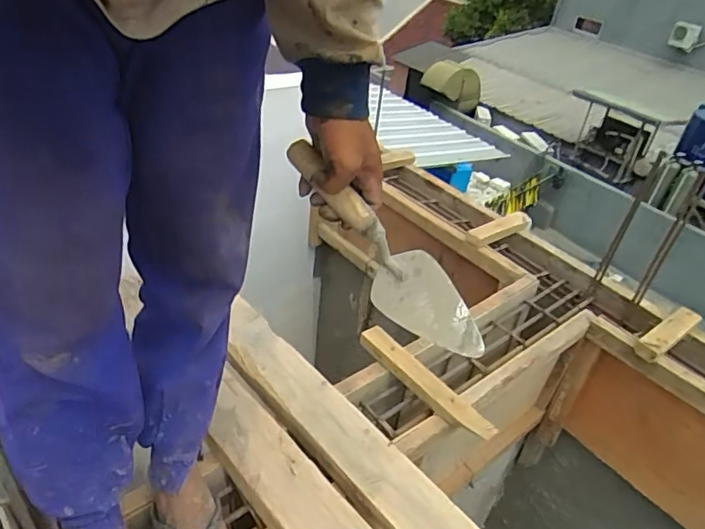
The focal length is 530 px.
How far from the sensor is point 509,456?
1.66 metres

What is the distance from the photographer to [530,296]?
146.9 centimetres

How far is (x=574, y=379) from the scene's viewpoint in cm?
144.6

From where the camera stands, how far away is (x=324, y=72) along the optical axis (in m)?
0.48

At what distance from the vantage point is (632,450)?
1.40m

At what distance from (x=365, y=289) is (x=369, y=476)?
137.3 centimetres

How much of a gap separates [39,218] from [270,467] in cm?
56.7

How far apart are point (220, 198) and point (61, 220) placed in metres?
0.17

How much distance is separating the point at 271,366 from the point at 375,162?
2.014ft

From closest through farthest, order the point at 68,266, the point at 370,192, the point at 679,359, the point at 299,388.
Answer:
the point at 68,266
the point at 370,192
the point at 299,388
the point at 679,359

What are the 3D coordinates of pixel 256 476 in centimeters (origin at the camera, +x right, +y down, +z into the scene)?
(-15.3, 33.8, 84.1)

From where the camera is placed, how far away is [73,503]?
0.62 m

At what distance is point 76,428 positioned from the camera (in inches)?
22.59

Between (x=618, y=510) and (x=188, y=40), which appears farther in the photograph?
(x=618, y=510)

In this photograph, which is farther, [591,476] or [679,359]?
[591,476]

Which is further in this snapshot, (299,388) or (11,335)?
(299,388)

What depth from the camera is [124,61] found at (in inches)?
19.80

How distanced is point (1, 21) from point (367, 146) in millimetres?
309

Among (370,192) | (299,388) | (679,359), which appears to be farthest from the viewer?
(679,359)

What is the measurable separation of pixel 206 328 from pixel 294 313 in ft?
5.10

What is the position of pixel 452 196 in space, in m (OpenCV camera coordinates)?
(0.345, -0.235, 1.845)

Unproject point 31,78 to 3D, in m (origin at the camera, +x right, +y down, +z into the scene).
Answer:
(-0.256, -0.148, 0.430)

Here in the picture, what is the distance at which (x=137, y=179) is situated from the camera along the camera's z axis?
54.4cm
